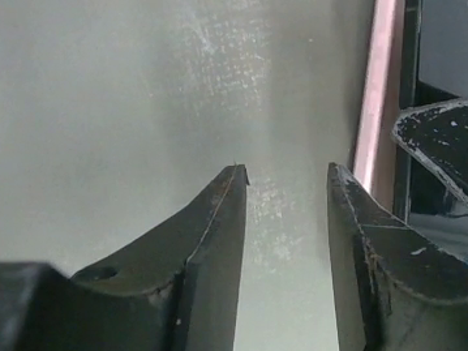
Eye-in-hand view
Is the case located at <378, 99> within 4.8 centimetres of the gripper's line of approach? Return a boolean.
false
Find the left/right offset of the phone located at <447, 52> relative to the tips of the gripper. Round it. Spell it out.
eight centimetres to the right
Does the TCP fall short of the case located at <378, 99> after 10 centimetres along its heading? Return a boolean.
false
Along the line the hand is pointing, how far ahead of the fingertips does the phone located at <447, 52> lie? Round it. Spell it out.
ten centimetres
